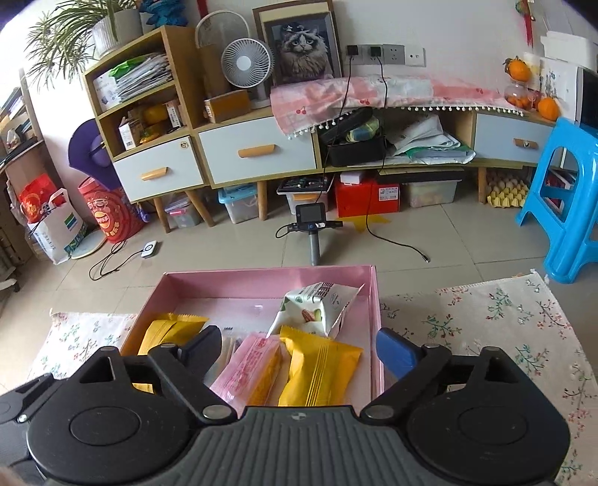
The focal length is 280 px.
- Can you tell me which is farther away, the surface at (x=89, y=179) or the surface at (x=513, y=298)? Return JSON.
- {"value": "surface at (x=89, y=179)"}
- Estimate the distance between the camera and the surface at (x=426, y=170). Give it in millimetres. Return JSON.
- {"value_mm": 832}
- Is the gap between the camera and the surface at (x=357, y=39) smaller than 310 millimeters? Return JSON.
- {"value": false}
- Between the surface at (x=396, y=152) and the surface at (x=73, y=366), which is further from where the shot was taken? Return JSON.
- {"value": "surface at (x=396, y=152)"}
- From where this photo was taken, how far away is the surface at (x=524, y=268) in millimetres? Return JSON.
- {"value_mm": 669}
- Based on this photo, what's the distance between the surface at (x=73, y=366) and the surface at (x=357, y=39) in millimetres? Return JSON.
- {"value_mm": 1212}
